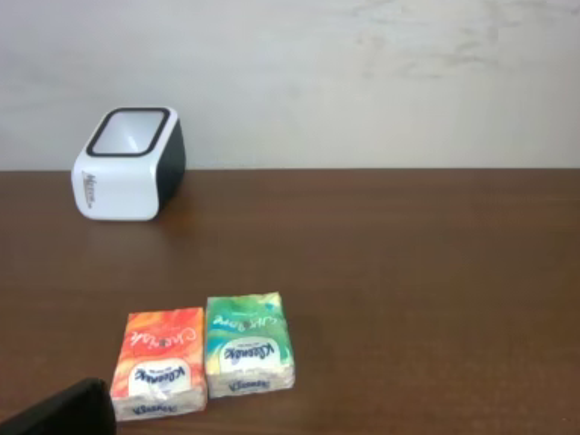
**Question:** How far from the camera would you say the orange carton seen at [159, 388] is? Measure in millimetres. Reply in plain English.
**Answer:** From the lens, the orange carton seen at [159, 388] is about 287 millimetres away.

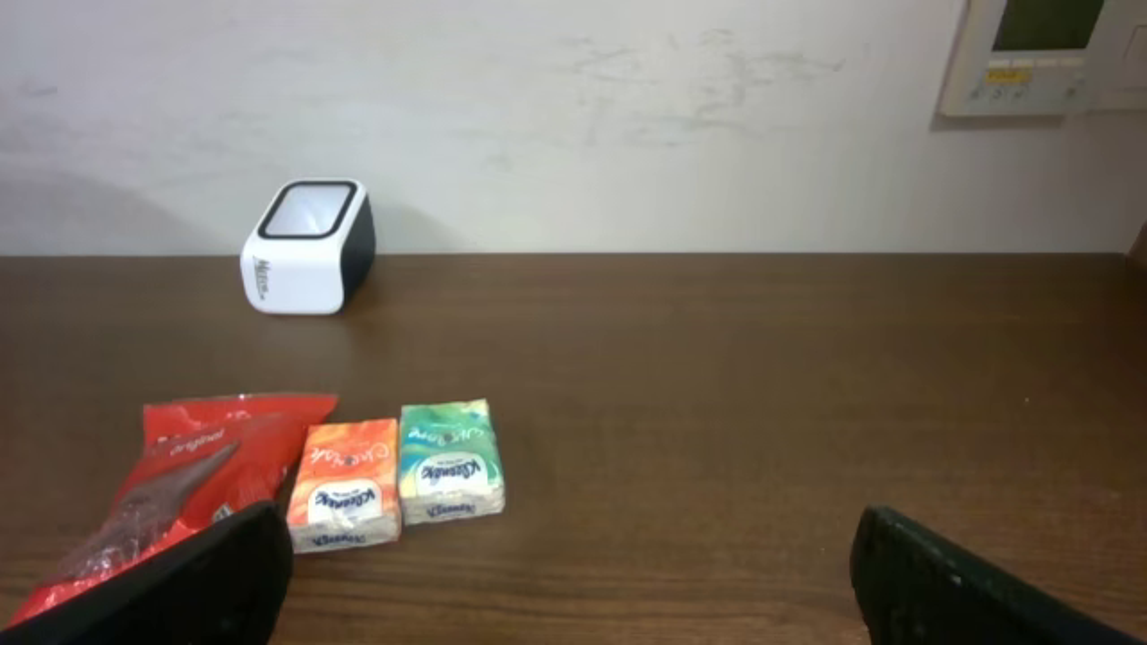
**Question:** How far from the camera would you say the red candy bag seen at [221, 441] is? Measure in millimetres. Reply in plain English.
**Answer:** From the lens, the red candy bag seen at [221, 441] is about 325 millimetres away.

